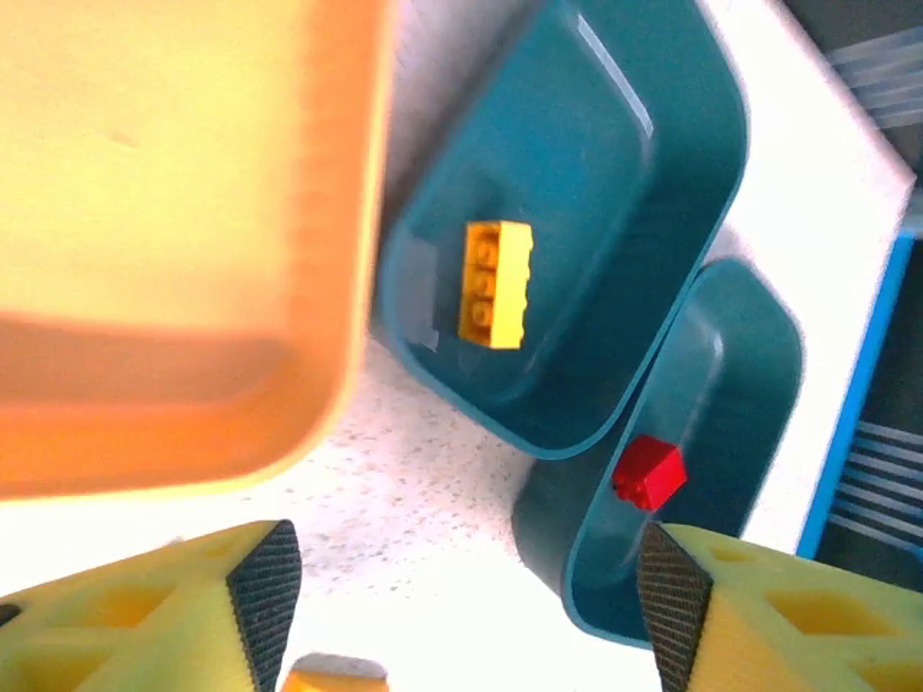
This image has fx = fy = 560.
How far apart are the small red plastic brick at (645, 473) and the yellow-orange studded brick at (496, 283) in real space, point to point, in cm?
18.8 cm.
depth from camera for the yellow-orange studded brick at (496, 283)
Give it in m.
0.287 m.
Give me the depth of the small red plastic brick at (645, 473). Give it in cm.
38.4 cm.
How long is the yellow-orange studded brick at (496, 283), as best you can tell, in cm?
6.5 cm.
